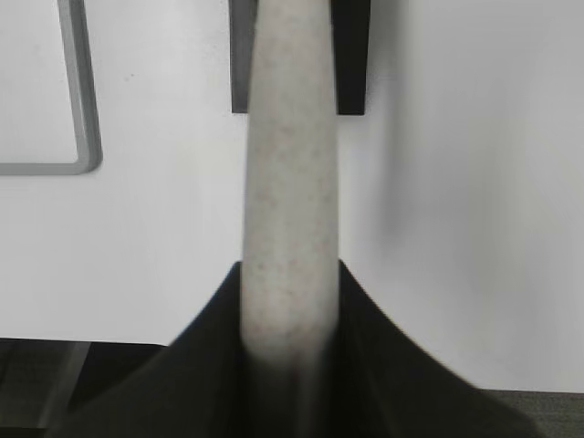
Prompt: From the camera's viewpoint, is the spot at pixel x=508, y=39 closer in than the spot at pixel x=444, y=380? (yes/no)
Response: No

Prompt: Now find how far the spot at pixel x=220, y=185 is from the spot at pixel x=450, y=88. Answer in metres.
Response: 0.149

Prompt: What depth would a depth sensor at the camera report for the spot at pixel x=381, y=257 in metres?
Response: 0.292

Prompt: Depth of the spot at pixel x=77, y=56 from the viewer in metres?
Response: 0.260

